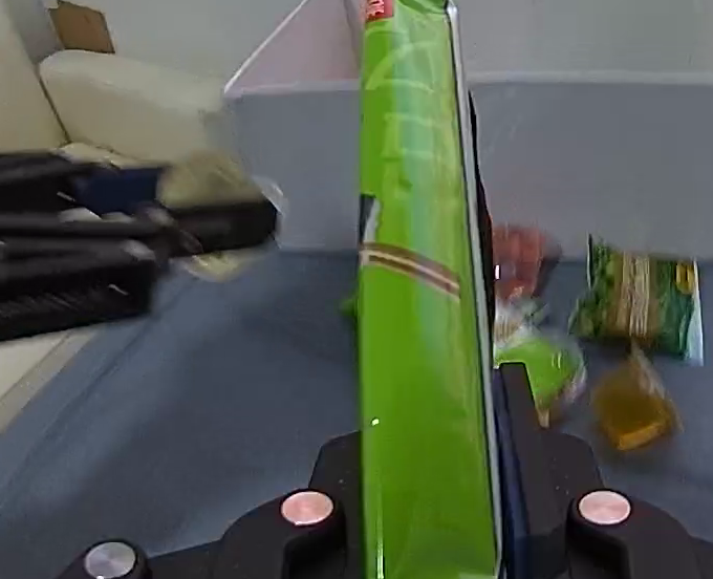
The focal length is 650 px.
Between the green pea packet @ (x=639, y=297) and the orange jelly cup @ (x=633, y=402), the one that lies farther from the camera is the green pea packet.
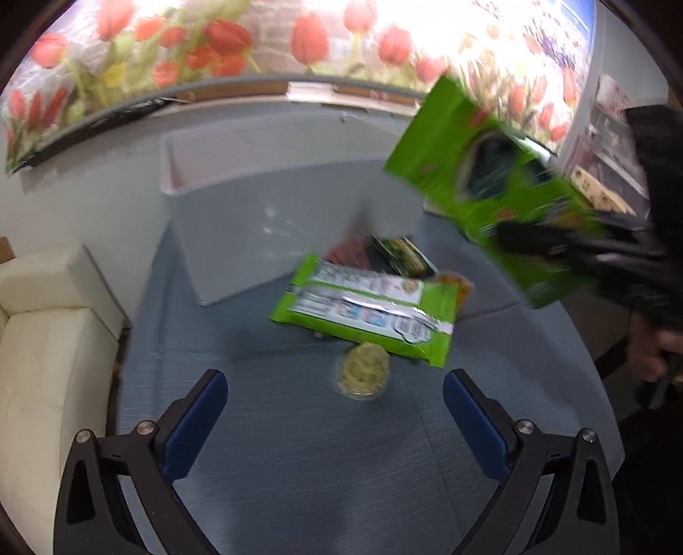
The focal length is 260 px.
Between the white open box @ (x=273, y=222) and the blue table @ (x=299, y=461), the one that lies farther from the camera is the white open box.
